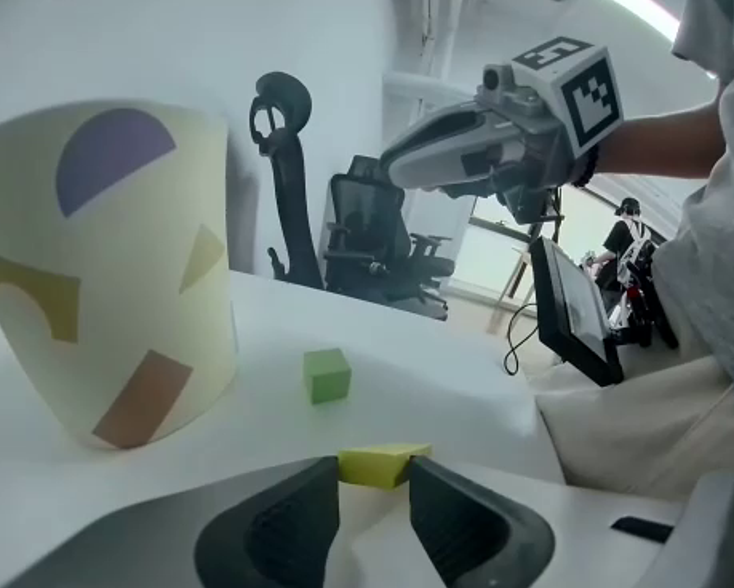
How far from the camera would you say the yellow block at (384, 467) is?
The camera is 8.7 cm from the yellow block at (384, 467).
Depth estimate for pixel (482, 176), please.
17.4 cm from the camera.
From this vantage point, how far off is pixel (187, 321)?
It's roughly 13.4 cm from the lens.
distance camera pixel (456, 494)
Somewhere near 5.7 cm.
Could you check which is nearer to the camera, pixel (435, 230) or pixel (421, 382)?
I'd say pixel (421, 382).
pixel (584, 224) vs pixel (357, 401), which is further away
Pixel (584, 224).
